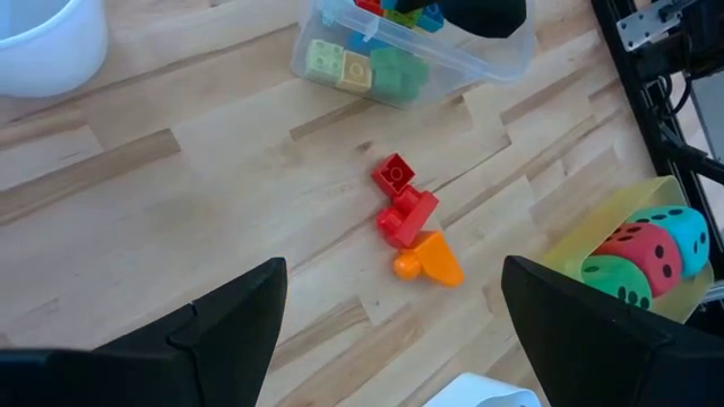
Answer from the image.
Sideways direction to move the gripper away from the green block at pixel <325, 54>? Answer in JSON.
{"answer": "right"}
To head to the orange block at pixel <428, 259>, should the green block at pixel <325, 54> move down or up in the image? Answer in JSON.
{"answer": "down"}
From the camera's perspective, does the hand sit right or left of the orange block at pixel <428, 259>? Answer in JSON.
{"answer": "left"}
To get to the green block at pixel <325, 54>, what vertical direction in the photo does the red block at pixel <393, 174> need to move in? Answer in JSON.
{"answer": "up"}
